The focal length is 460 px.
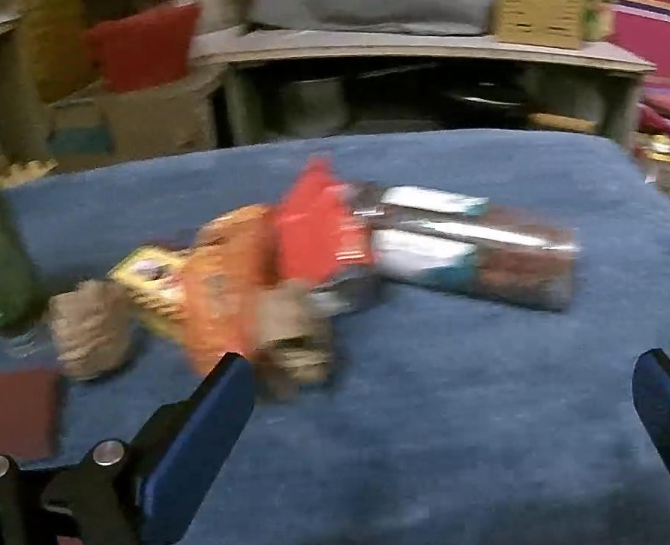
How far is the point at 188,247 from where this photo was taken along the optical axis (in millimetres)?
333

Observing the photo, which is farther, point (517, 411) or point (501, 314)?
point (501, 314)

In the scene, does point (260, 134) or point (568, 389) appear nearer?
point (568, 389)

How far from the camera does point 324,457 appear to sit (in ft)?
0.657

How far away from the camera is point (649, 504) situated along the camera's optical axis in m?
0.147

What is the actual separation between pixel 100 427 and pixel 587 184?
402mm

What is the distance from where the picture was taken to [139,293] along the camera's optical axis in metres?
0.272

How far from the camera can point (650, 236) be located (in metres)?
0.287

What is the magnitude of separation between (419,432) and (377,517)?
0.047m

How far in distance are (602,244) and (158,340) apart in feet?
1.000

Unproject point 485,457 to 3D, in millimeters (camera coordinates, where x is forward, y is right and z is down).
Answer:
(188, 63, 84)

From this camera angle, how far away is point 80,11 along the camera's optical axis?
76.3 cm

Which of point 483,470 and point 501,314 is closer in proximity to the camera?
point 483,470

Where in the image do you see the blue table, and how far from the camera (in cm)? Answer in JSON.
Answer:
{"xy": [516, 425], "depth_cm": 19.8}

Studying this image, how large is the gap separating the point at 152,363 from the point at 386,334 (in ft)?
0.454

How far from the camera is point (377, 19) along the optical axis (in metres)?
0.753

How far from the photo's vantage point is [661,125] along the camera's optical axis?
104.6 cm

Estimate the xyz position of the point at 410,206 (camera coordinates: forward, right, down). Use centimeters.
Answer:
(26.6, 4.3, -3.8)
